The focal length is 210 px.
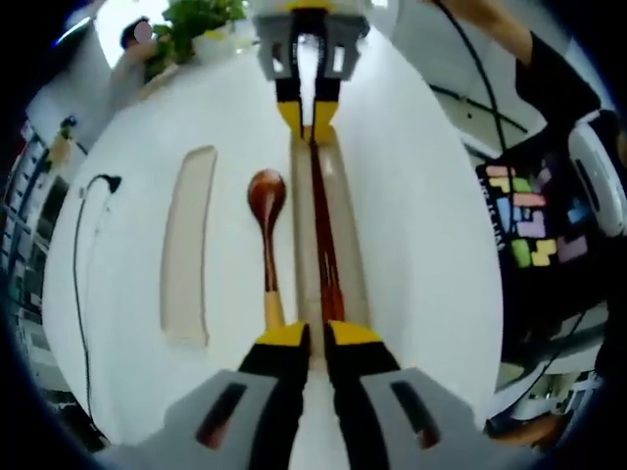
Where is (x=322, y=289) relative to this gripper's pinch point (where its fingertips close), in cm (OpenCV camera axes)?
(0.5, -0.6, 3.2)

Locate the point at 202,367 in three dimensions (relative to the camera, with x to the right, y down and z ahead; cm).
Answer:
(-10.5, 12.1, 13.2)

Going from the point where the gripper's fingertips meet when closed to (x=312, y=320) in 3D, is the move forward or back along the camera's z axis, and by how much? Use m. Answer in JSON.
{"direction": "forward", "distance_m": 0.026}

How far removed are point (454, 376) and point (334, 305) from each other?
135mm

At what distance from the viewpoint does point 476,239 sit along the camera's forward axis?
171 mm

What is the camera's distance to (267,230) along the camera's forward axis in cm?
17.9

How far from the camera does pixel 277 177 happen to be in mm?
201

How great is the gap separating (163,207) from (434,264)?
31.1 centimetres

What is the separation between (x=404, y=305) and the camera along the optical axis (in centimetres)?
15.2

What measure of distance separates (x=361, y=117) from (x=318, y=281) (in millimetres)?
224

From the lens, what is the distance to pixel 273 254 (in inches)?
6.87

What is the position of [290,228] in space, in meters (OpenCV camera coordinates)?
(-0.026, -0.004, 0.184)

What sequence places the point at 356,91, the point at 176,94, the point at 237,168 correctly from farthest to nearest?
the point at 176,94 → the point at 356,91 → the point at 237,168

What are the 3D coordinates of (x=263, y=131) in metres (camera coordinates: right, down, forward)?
(-0.075, -0.135, 0.243)

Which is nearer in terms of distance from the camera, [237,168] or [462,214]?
[462,214]

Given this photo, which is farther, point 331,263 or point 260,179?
point 260,179

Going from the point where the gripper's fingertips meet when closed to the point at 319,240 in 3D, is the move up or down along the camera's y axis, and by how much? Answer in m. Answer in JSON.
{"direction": "up", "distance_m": 0.044}

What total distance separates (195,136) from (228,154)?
0.330 ft

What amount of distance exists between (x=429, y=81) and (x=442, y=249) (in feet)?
7.028

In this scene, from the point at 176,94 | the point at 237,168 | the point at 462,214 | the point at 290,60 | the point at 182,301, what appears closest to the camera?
the point at 290,60

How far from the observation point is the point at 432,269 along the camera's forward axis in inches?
6.38

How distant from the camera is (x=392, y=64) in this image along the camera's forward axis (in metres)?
0.359

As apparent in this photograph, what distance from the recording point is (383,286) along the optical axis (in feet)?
0.523

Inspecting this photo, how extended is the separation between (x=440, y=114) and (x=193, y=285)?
0.422 metres

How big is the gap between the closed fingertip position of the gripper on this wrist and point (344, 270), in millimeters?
50

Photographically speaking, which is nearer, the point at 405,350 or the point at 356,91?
the point at 405,350

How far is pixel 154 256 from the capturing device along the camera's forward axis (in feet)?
0.582
